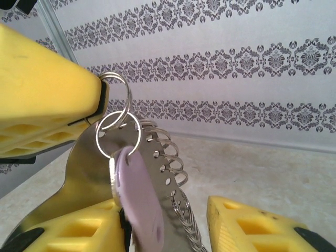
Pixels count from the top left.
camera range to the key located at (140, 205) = 8.1 cm
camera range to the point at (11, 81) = 6.5 cm
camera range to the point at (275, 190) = 39.9 cm
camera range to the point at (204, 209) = 40.4 cm
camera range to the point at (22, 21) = 65.0 cm
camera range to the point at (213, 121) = 59.5 cm
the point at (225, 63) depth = 49.0 cm
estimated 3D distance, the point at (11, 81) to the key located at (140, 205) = 6.2 cm
